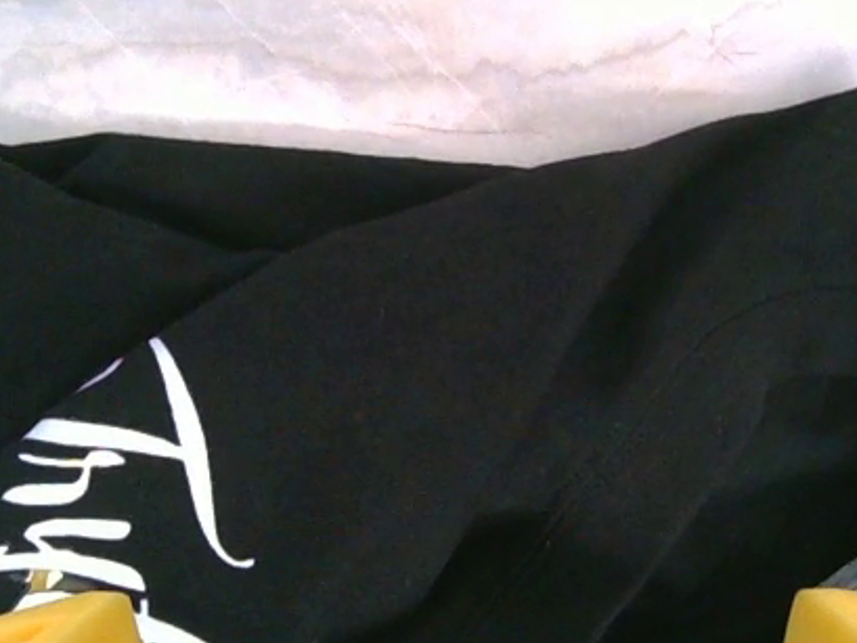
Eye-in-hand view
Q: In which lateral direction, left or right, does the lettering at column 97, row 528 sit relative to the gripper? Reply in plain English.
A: To bring the tool in line with the lettering at column 97, row 528, nudge it left.
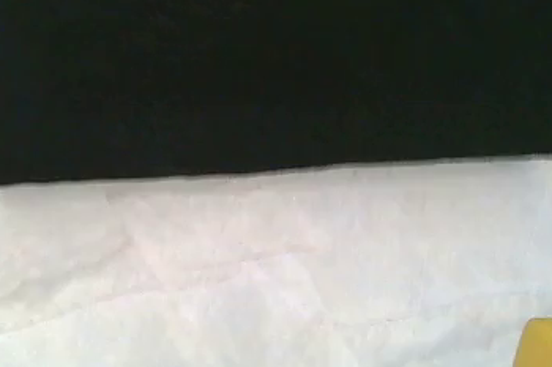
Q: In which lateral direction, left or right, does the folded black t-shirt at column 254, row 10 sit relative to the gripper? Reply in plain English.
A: To bring the tool in line with the folded black t-shirt at column 254, row 10, nudge it right.
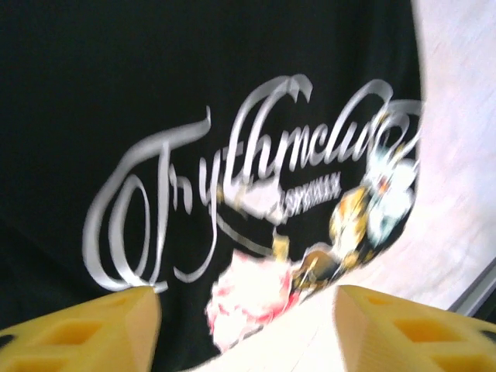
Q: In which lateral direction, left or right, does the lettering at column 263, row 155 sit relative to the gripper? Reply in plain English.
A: To bring the tool in line with the lettering at column 263, row 155, nudge it right.
